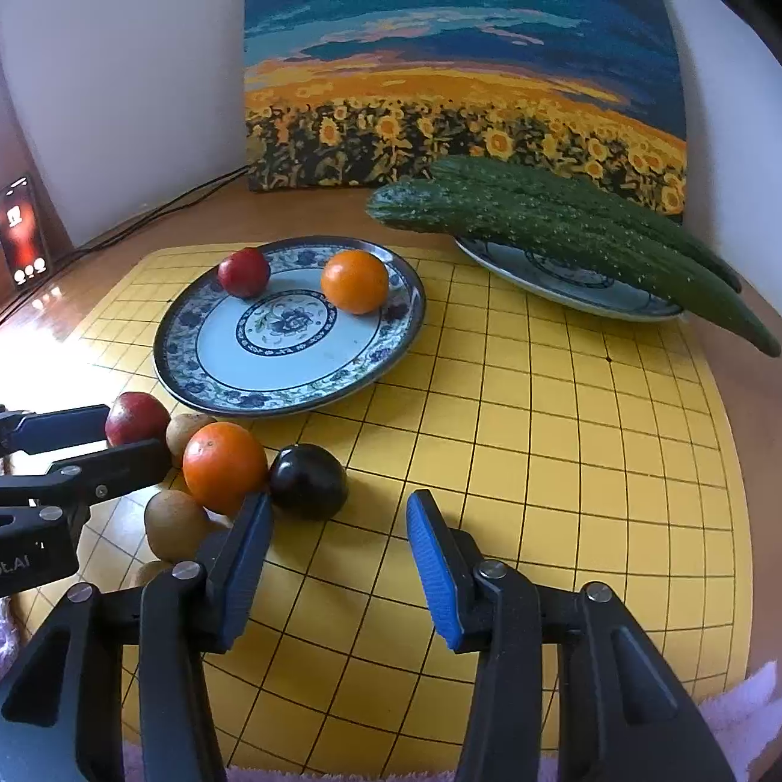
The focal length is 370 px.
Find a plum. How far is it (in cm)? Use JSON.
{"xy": [308, 481], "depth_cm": 11.4}
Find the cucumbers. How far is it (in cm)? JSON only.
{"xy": [569, 235], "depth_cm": 15.1}
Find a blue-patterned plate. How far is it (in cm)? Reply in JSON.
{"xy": [403, 336], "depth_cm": 16.5}
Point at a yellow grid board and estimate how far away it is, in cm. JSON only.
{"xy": [550, 456], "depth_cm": 13.3}
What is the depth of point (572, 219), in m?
0.147
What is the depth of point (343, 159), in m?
0.324
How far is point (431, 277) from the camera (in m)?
0.214
